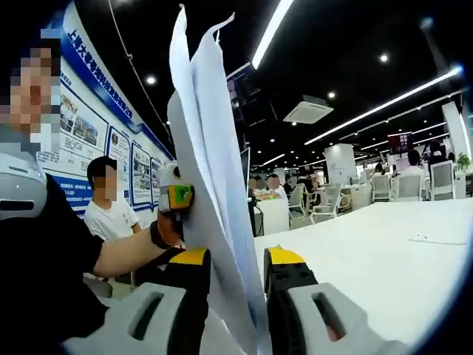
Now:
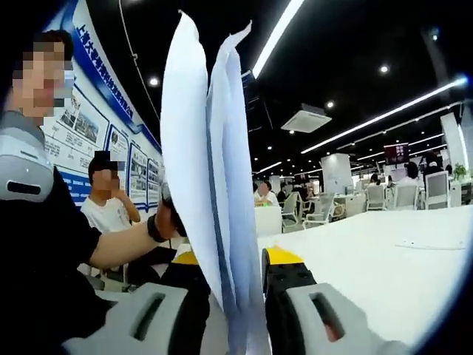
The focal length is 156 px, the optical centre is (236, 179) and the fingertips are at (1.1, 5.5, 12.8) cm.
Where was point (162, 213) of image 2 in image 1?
[163, 221]
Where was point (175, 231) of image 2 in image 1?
[178, 238]
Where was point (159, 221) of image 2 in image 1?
[161, 228]
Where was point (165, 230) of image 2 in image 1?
[169, 237]
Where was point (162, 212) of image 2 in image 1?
[163, 220]
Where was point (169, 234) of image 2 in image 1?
[173, 242]
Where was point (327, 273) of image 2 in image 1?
[333, 271]
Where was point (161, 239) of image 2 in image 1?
[166, 246]
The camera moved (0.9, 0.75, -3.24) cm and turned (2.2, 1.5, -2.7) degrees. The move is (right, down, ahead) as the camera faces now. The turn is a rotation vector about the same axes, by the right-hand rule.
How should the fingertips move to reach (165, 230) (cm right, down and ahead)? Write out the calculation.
Same point in image 1: (169, 237)
Lens distortion: large, but it has little effect on this depth
Corrected for the turn = (169, 237) rotated by (-2.2, -1.5, 2.7) degrees = (160, 241)
Shift in y = 241 - 230 = 11 px
Pixels from centre = 241 - 179 = 62 px
Depth = (focal length × move down - pixels from centre × move ahead) / shift = (156 × 0.75 - 62 × (-3.24)) / 11 = (117 - (-200.88)) / 11 = 317.88 / 11 = 28.9 cm
Right of the camera ≈ -14.8 cm
Down from the camera ≈ 10.6 cm
From the fingertips = (right, down, depth) - fingertips = (-14.8, 10.6, 28.9) - (1.1, 5.5, 12.8) = (-15.9, 5.1, 16.1) cm
Would closing now pinch that exact spot? no
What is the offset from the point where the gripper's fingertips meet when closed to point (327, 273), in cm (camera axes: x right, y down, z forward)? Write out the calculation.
Same point in image 1: (333, 271)
Lens distortion: too large to triangulate
Depth by eye ≈ 24.2 cm
Right of the camera ≈ 18.9 cm
Down from the camera ≈ 19.7 cm
From the fingertips = (right, down, depth) - fingertips = (18.9, 19.7, 24.2) - (1.1, 5.5, 12.8) = (17.8, 14.2, 11.4) cm
Would closing now pinch that exact spot? no
